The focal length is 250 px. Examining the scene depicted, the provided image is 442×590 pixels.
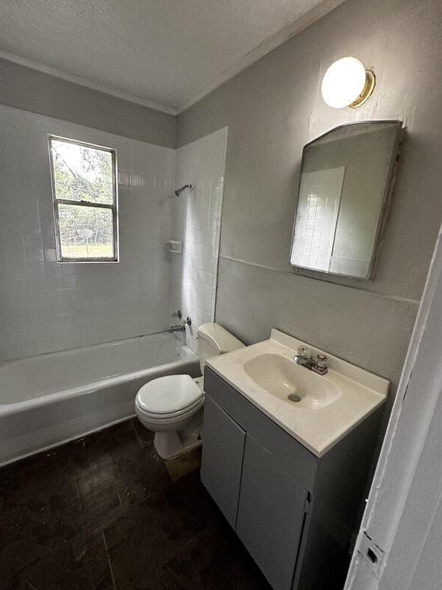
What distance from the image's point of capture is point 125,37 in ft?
4.49

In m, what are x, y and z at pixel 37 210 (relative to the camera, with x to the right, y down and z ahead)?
(-1.41, -0.65, 1.89)

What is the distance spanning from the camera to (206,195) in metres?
1.95

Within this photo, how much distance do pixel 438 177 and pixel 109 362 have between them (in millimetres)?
2632

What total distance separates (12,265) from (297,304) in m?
2.10

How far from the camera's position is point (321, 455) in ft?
2.54

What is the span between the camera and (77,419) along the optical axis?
68.7 inches

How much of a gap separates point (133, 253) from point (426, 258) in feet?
7.20

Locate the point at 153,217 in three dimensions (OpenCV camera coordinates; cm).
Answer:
(-65, -75, 239)

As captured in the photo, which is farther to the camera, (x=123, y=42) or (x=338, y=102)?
(x=123, y=42)

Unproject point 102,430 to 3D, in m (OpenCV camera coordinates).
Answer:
(-0.87, 0.99, 1.86)

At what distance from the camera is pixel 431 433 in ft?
1.01

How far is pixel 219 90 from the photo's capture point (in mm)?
1702

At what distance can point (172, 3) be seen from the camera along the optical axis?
1.13 meters

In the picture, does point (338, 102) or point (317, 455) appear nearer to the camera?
point (317, 455)

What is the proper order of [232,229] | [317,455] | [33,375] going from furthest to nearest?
1. [33,375]
2. [232,229]
3. [317,455]

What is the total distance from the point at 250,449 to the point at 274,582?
51 centimetres

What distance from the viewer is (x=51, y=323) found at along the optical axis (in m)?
2.16

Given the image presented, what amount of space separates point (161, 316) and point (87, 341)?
738mm

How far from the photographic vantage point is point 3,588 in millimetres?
1054

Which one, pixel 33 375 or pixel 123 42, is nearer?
pixel 123 42

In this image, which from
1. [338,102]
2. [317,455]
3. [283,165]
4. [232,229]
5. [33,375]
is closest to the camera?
[317,455]

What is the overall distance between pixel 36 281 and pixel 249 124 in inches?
78.6
